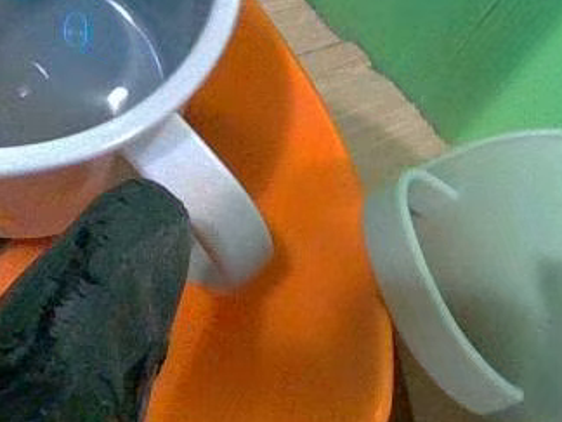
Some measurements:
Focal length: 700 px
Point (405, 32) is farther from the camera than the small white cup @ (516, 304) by 0.111 m.
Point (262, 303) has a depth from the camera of 0.161 m.
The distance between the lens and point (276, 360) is 0.150 m.
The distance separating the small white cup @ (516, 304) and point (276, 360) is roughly 0.054 m.
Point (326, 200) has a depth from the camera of 0.173 m.
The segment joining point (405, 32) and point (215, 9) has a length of 0.162 m.
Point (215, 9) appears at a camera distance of 0.118 m.
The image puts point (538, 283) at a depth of 0.155 m.
